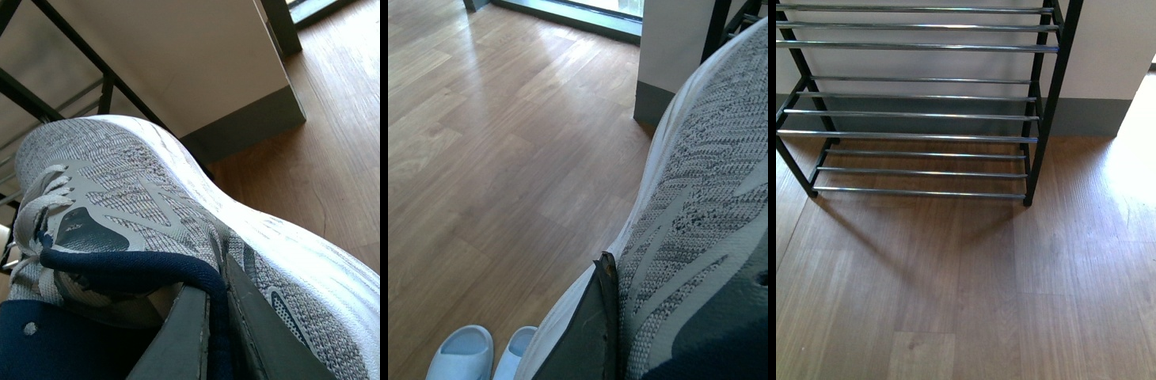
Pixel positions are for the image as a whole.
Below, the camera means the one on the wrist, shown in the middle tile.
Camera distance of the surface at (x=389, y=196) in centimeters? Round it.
77 centimeters
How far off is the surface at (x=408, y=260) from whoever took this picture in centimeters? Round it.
65 centimeters
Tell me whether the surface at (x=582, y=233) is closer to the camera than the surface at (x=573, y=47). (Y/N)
Y
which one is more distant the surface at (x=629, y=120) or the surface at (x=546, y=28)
the surface at (x=546, y=28)
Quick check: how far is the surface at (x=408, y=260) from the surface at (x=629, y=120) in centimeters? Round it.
63 centimeters
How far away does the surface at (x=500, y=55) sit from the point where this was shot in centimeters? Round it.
111 centimeters
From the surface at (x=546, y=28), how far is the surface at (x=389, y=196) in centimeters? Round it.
84 centimeters
